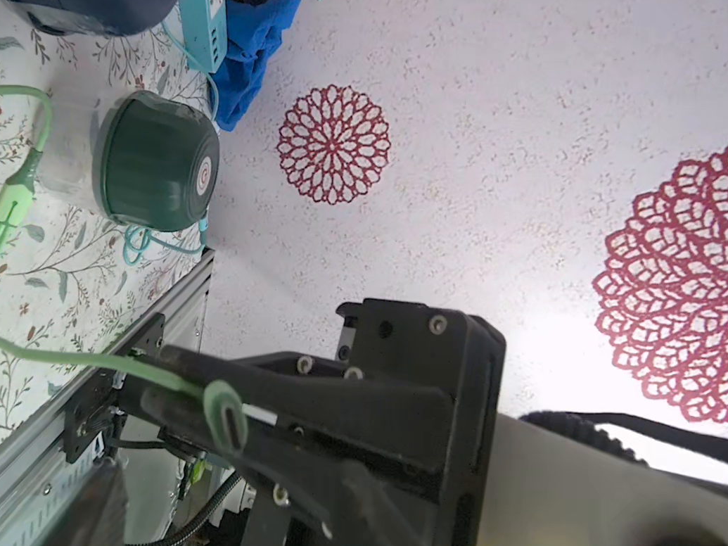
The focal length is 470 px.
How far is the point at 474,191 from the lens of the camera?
0.74 meters

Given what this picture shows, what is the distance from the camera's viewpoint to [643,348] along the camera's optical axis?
811mm

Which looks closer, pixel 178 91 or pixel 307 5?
pixel 178 91

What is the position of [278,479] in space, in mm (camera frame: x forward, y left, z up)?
(126, 23, -49)

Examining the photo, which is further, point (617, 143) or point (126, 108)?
point (617, 143)

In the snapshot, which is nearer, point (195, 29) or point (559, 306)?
point (195, 29)

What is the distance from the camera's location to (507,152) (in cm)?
72.3

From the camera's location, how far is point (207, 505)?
422 millimetres

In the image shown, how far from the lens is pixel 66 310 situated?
0.34 metres

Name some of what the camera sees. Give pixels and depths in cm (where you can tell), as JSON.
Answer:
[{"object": "green cable plug", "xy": [224, 420]}, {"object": "dark green grinder", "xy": [155, 160], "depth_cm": 26.3}]

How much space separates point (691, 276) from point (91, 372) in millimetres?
775

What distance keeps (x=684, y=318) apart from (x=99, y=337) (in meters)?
0.77

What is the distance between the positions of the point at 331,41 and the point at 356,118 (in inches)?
4.37

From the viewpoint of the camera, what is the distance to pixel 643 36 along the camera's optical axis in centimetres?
67.5

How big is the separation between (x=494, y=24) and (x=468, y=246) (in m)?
0.29

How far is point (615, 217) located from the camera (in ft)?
2.46

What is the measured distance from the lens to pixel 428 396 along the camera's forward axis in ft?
0.48

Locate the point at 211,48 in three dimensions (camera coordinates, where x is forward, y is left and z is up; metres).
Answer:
(0.448, 0.156, 0.218)
